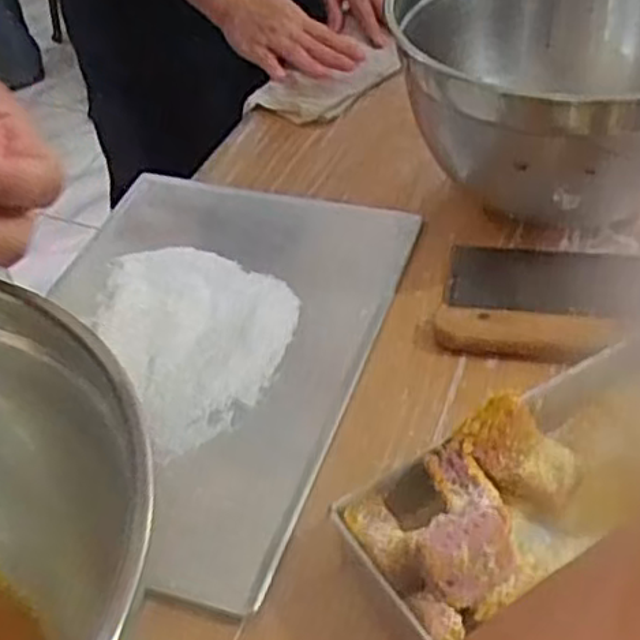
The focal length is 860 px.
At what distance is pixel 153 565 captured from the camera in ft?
1.565

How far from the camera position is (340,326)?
0.620m

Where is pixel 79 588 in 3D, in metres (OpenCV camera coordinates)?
(-0.120, 0.135, 0.431)

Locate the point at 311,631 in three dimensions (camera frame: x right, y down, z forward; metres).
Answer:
(-0.004, 0.164, 0.451)

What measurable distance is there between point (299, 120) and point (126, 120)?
0.399 m

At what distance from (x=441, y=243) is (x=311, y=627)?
32.6 cm

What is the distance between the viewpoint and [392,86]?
33.59 inches

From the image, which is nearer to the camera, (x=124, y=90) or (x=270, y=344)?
(x=270, y=344)

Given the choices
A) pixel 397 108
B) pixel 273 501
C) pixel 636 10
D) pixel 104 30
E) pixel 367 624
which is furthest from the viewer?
pixel 104 30

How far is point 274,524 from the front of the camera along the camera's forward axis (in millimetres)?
499

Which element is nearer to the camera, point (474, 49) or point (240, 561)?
point (240, 561)

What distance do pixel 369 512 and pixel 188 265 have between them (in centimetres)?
29.4

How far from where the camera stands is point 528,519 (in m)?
0.487

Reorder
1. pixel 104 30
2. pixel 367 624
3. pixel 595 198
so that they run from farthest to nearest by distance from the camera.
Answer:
1. pixel 104 30
2. pixel 595 198
3. pixel 367 624

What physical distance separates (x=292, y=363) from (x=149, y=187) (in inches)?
10.22

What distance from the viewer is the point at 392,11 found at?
62.1 centimetres

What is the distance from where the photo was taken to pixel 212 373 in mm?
596

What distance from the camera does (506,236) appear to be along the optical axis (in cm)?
66.7

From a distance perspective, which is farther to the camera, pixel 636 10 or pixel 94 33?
pixel 94 33

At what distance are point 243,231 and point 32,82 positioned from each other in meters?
2.217

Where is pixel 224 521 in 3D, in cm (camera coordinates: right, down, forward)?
(-5.7, 12.0, 51.1)

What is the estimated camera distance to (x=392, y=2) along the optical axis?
2.029ft

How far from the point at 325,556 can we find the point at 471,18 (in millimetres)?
475
